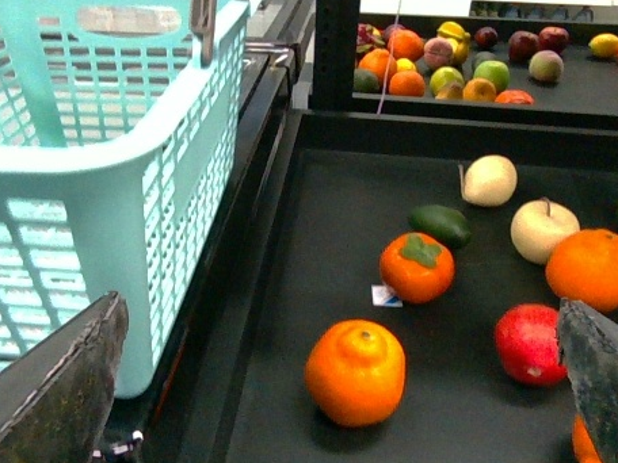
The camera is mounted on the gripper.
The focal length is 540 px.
What's the range from the camera to the orange near (355, 374) (centimetres)? Number only.
47.1

Find the left/right offset of the orange near (355, 374) relative to the tips of the gripper. Measure in centimetres. Number only. Positive means left.
-4.6

Along the gripper's pointing direction, would the teal basket near (38, 168) lie beyond a 14 cm advance? Answer yes or no.
no

How far left or right of the fingertips is the teal basket near (38, 168) (centimetres)? Number only. Count left as positive.
10.3

